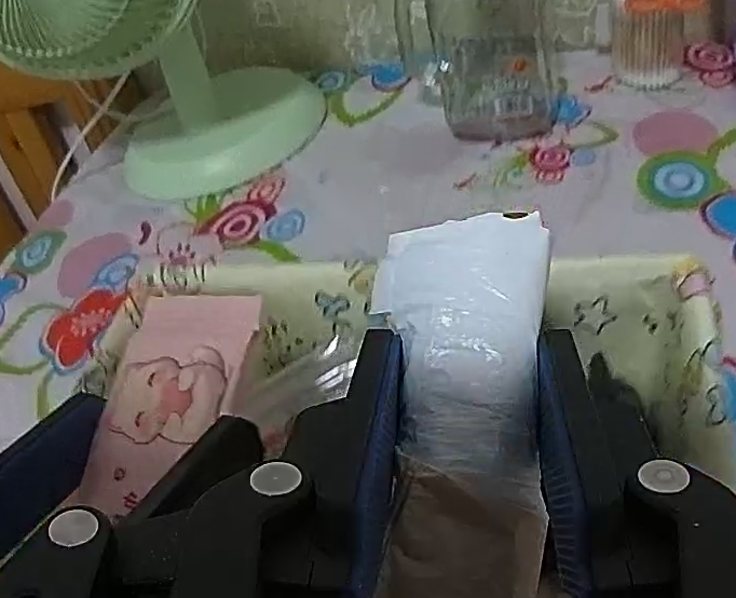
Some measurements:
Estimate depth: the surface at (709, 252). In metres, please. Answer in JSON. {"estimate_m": 0.307}
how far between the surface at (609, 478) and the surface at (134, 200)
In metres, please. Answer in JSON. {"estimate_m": 0.460}
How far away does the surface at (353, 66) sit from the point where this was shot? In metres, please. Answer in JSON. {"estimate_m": 0.562}
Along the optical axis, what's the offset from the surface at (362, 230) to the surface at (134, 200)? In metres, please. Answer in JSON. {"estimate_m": 0.087}
